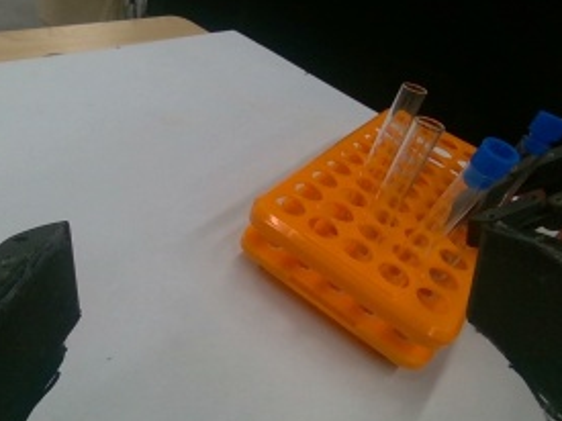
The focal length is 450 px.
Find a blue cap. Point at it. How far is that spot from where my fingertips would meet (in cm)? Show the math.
Where the fingertips would meet: at (266, 242), depth ≈ 11.2 cm
Blue cap: at (495, 156), depth ≈ 18.7 cm
Ahead = object depth − fingertip depth = 18.7 − 11.2 = 7.5 cm
Right of the fingertips ≈ 10.4 cm
Down from the fingertips ≈ -3.5 cm
Distance = √(ahead² + right² + down²) = √(7.5² + 10.4² + (-3.5)²) = 13.3 cm
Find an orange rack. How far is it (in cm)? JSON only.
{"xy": [348, 250], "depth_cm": 24.7}
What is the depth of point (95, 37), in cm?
51.7
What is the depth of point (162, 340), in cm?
22.7
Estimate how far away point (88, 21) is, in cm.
181.0
